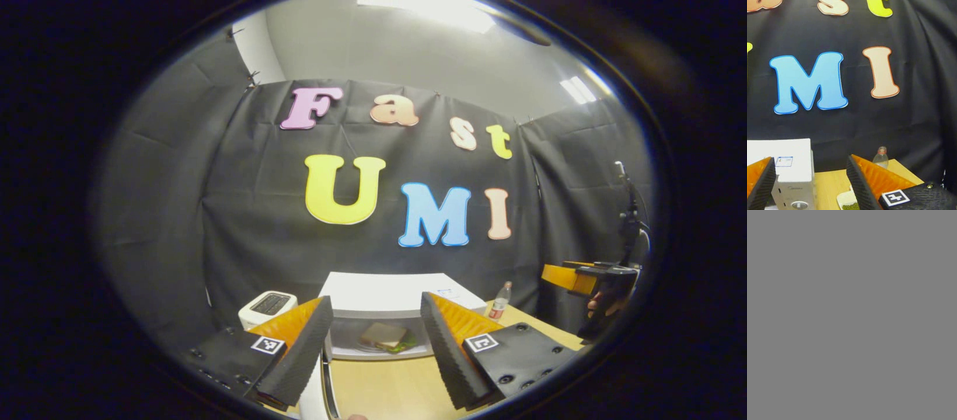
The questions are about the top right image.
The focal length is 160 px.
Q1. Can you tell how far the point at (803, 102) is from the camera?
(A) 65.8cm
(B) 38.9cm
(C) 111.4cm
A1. A

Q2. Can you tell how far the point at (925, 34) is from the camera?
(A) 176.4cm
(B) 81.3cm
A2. B

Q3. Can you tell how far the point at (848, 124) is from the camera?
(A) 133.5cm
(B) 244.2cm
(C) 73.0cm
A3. C

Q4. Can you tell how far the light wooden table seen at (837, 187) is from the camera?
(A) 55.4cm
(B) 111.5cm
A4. A

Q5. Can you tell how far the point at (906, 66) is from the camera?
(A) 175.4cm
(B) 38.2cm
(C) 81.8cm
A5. C

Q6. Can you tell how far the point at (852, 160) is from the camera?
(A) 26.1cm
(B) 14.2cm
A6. B

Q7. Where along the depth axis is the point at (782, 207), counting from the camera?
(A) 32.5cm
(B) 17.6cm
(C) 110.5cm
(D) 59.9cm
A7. A

